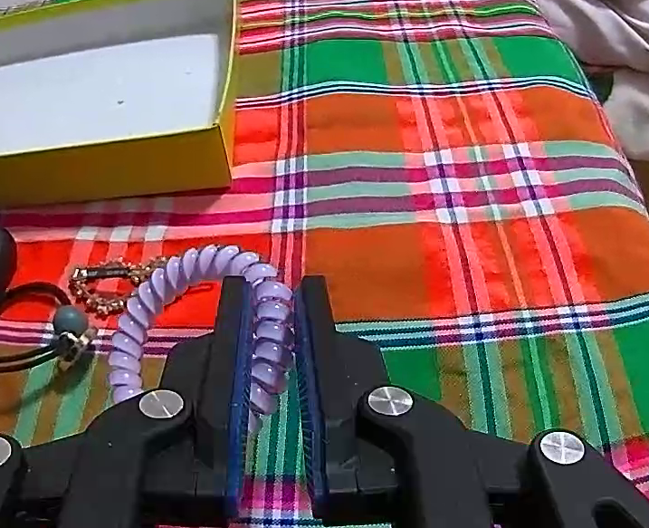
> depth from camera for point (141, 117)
0.263 m
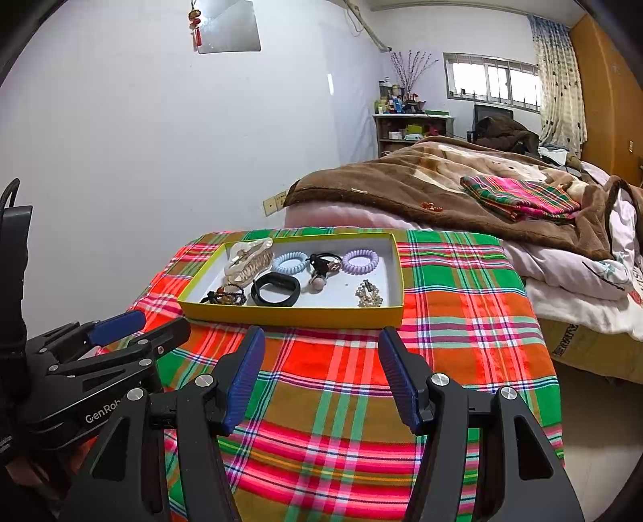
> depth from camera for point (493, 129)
1.481 m
